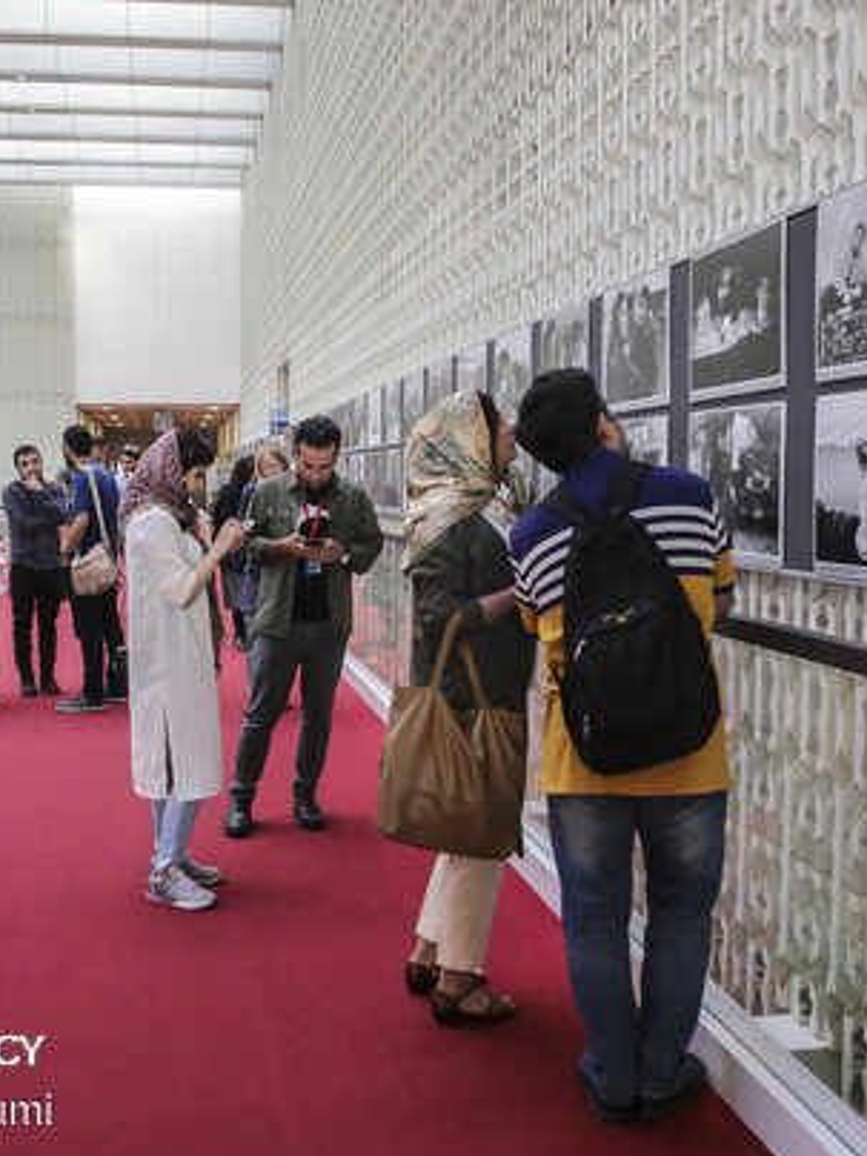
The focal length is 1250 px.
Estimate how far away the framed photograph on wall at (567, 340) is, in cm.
473.8
